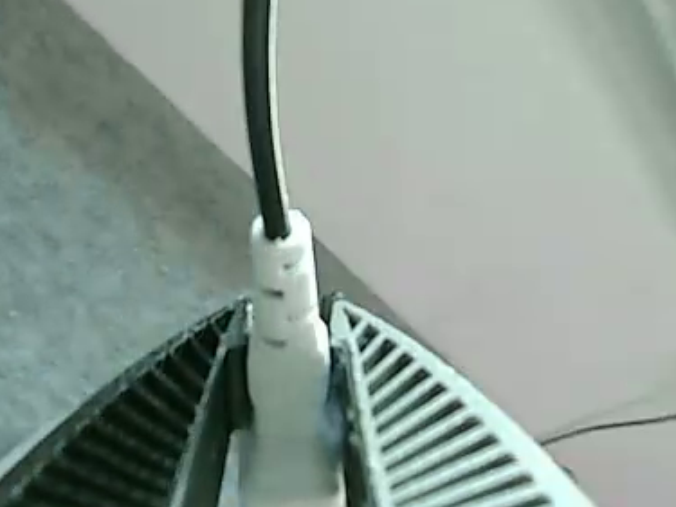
The spot at (662,437) or the white two-prong plug located at (282,397): which one is nearer the camera?
=> The white two-prong plug located at (282,397).
Tell me the distance from the viewpoint to the spot at (191,504). Use cm. Don't use digits.
=> Ten centimetres.
Give the 3D distance separating the white two-prong plug located at (282,397) and the spot at (631,325). Use cm. Don't use digits.
=> Fifty-three centimetres.
Checking: how far is the spot at (631,325) from my camera right now in cm? Don't use digits.
=> Sixty centimetres.
